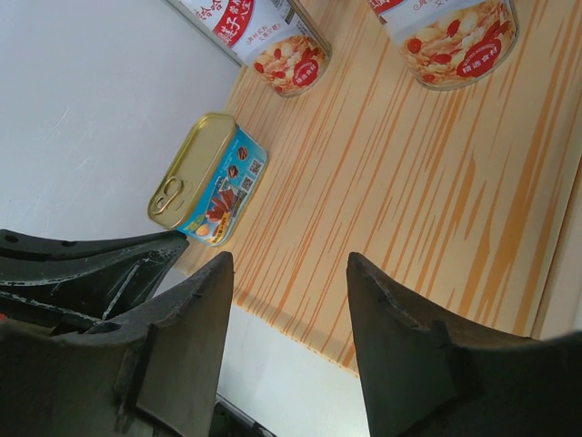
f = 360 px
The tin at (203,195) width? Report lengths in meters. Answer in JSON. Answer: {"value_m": 0.070}
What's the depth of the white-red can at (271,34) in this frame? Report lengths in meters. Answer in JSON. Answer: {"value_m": 0.263}
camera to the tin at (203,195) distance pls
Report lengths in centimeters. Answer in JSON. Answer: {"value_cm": 26.3}
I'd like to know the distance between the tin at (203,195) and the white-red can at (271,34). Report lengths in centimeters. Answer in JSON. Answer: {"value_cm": 13.0}
